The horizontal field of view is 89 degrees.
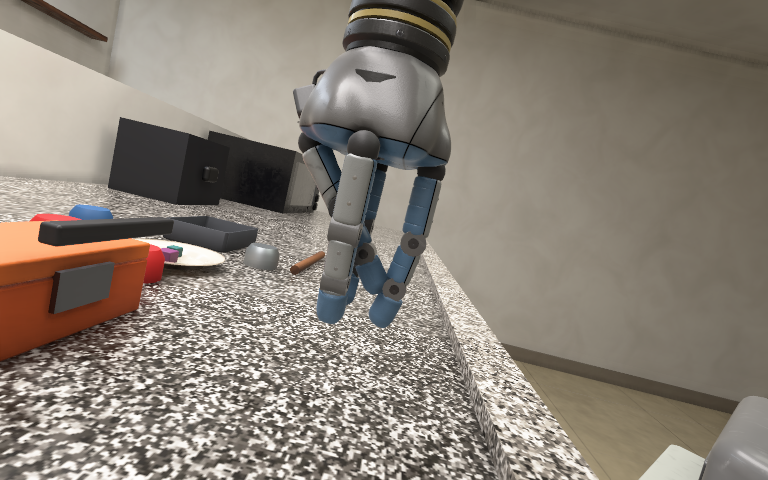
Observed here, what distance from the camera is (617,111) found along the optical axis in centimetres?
356.1

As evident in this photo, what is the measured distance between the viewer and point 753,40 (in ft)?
10.40

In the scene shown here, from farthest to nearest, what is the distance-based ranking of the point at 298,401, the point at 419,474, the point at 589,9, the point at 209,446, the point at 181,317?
the point at 589,9 → the point at 181,317 → the point at 298,401 → the point at 419,474 → the point at 209,446

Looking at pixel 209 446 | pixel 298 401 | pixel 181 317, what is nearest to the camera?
pixel 209 446

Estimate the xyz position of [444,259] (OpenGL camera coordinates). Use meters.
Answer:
(0.575, -0.185, -3.746)

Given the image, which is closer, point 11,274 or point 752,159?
point 11,274

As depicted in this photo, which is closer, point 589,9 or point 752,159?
point 589,9

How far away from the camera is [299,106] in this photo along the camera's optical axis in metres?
0.28

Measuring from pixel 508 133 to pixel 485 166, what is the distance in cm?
36.1

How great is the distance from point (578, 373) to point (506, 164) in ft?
6.77

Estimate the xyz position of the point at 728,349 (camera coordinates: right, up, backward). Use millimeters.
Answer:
(3221, -1024, -3684)

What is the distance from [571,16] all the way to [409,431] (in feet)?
13.42

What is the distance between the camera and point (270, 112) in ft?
12.19

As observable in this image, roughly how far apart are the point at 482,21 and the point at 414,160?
3967mm

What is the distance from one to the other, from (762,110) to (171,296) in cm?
486.5

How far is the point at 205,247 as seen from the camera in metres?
0.83

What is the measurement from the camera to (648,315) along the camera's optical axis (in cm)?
369.5

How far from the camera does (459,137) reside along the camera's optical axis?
3.65 meters

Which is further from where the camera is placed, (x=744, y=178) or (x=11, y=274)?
(x=744, y=178)

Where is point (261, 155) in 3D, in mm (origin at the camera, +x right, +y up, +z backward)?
(-652, 450, -2098)

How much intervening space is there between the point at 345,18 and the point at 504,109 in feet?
5.51

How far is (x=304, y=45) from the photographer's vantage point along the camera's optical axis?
364.9cm

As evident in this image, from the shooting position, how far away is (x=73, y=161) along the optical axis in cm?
135.8
